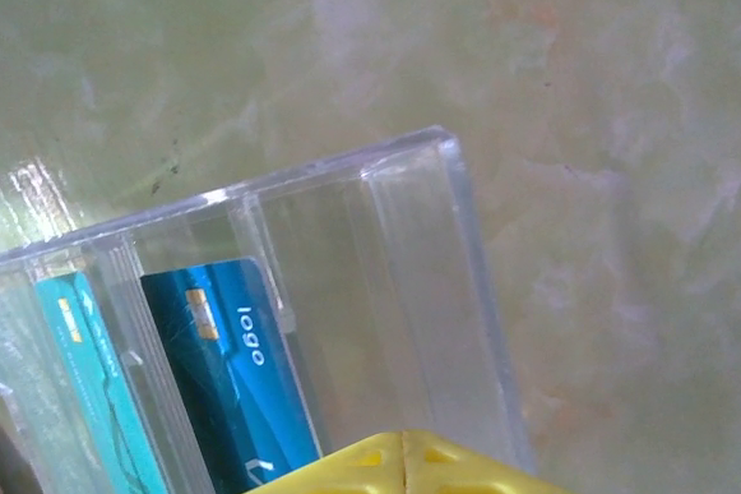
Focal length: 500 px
Is a right pan the correct fix for the blue card seen at (216, 323) being off-centre?
A: no
B: yes
A: no
Measuring how far the teal credit card seen at (74, 318) is from the blue card seen at (216, 323), with the tape's end hooked on the teal credit card seen at (74, 318), which way does the tape run across the photo: right or left?
A: left
B: right
B: right
